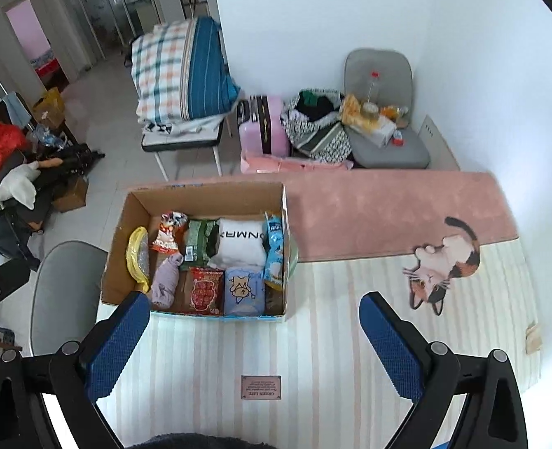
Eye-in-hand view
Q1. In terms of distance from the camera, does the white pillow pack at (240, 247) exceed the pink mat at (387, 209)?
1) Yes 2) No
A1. 2) No

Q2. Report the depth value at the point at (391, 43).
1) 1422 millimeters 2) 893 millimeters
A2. 2) 893 millimeters

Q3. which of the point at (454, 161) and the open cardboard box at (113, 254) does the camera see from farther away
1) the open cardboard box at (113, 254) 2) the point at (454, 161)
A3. 2) the point at (454, 161)

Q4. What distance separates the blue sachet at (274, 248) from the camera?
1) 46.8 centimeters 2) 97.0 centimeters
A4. 1) 46.8 centimeters

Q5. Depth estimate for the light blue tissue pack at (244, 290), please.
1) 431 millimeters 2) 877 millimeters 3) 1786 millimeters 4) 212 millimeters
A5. 1) 431 millimeters

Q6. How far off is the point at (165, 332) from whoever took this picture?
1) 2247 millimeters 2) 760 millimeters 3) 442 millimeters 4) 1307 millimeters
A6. 3) 442 millimeters

